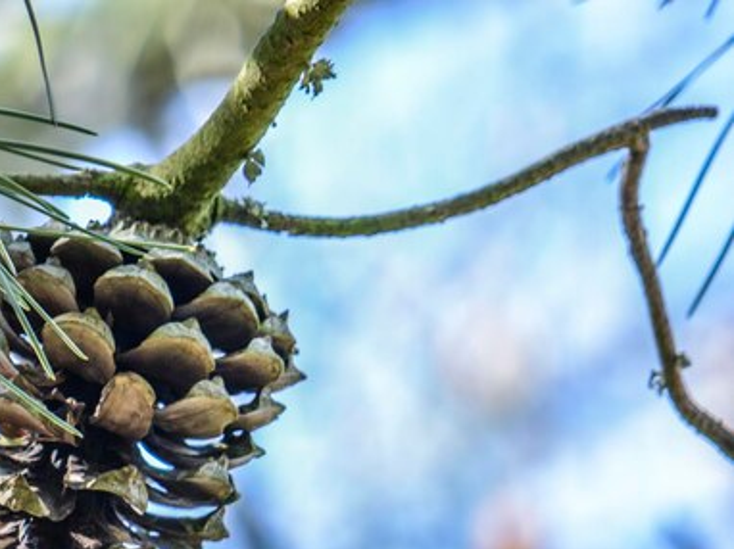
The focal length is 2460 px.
**Question:** what depth is the pine cone at pixel (127, 457) at
In centimeters, please. No need to be exact.
**Answer:** 53 centimeters

